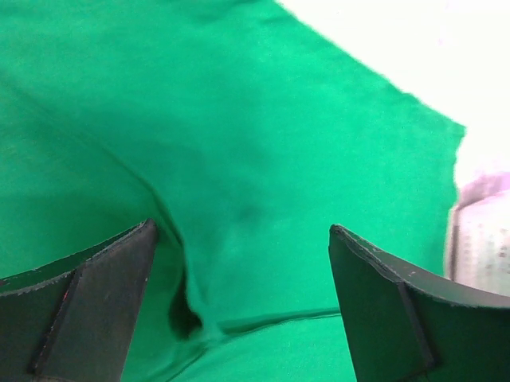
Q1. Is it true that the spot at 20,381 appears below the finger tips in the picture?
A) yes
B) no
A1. A

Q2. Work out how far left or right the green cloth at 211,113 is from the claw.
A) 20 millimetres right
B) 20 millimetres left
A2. B

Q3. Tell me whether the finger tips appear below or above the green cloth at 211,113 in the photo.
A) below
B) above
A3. A

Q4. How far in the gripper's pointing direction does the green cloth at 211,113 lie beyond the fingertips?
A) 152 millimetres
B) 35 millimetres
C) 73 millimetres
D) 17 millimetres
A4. C

